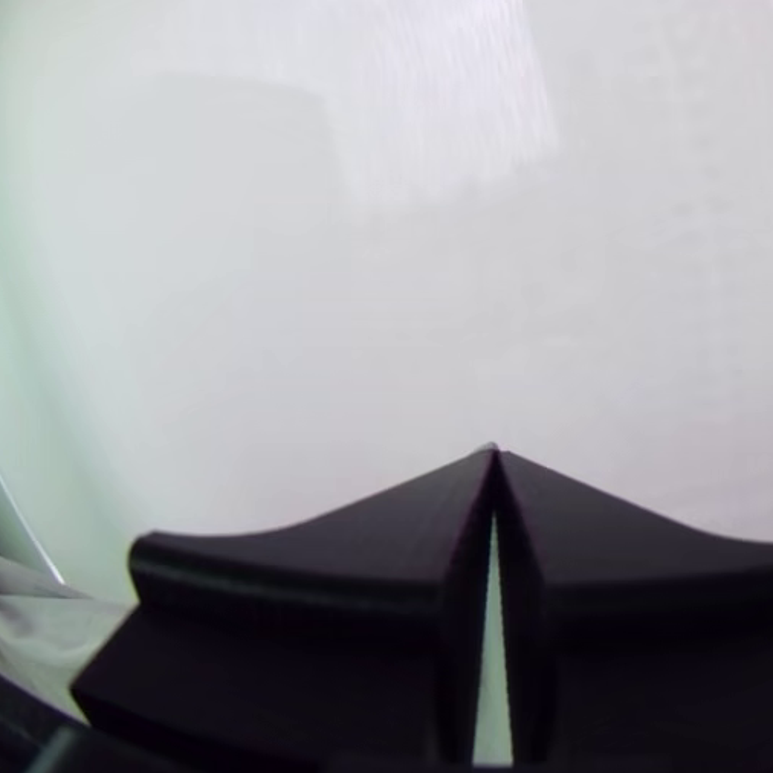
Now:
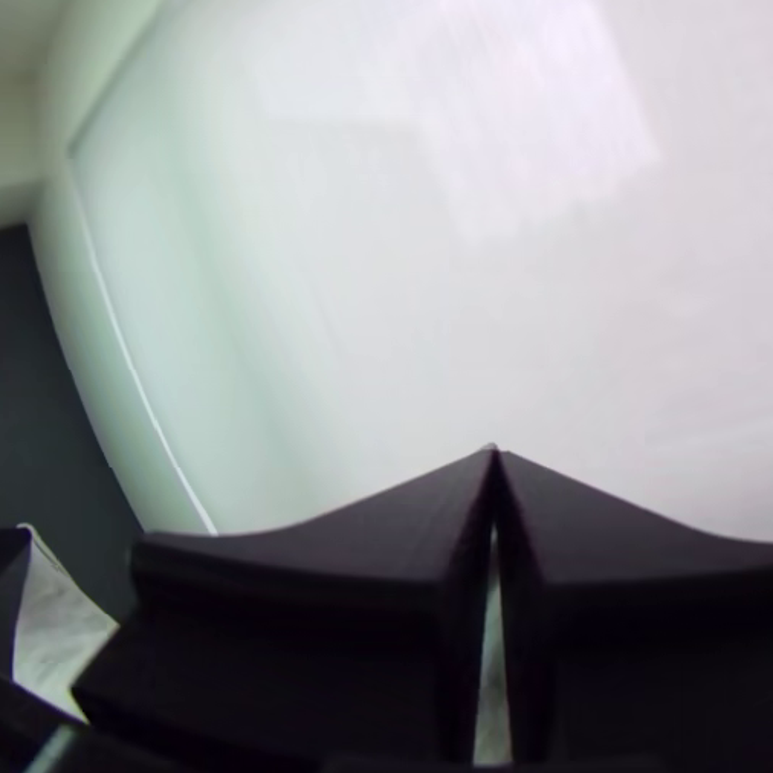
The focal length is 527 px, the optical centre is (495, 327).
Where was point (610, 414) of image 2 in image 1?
hidden
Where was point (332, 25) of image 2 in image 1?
out of view
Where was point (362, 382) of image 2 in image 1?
[150, 433]
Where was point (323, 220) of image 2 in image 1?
[102, 220]
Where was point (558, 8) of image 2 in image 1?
out of view
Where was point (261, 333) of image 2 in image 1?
[49, 351]
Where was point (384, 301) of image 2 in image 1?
[166, 338]
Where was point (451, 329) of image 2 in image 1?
[244, 389]
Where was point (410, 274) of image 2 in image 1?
[194, 308]
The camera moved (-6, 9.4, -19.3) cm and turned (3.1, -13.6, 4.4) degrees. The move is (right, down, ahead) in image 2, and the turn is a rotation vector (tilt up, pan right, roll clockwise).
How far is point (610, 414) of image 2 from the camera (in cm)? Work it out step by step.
Same point in image 1: hidden, so can't triangulate
Depth ~ 62.6 cm
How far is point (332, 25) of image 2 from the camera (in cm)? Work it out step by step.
Same point in image 1: out of view, so can't triangulate
Depth ~ 61.8 cm
